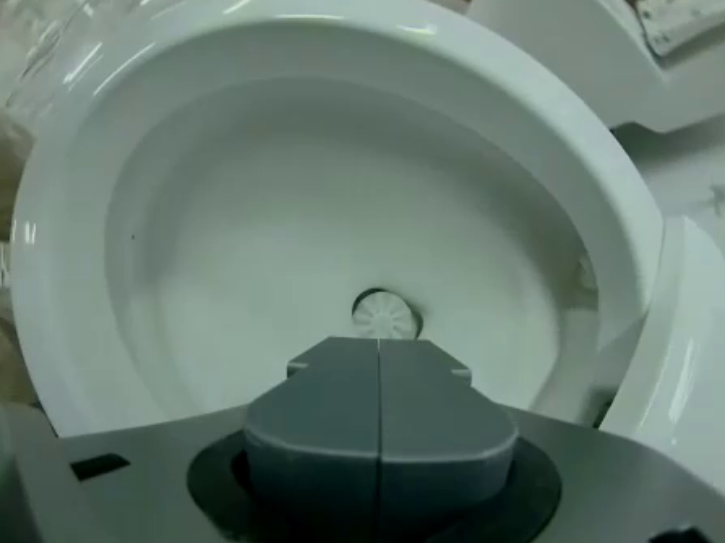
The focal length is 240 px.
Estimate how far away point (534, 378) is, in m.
0.225
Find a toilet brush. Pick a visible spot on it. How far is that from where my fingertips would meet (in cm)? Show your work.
Where the fingertips would meet: at (360, 390), depth ~ 10.7 cm
Toilet brush: at (380, 315), depth ~ 32.1 cm
Ahead = object depth - fingertip depth = 32.1 - 10.7 = 21.4 cm
Right of the fingertips ~ 1.4 cm
Down from the fingertips ~ 0.0 cm
Distance = sqrt(ahead**2 + right**2 + down**2) = sqrt(21.4**2 + 1.4**2 + 0.0**2) = 21.4 cm
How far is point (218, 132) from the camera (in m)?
0.128
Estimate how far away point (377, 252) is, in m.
0.277
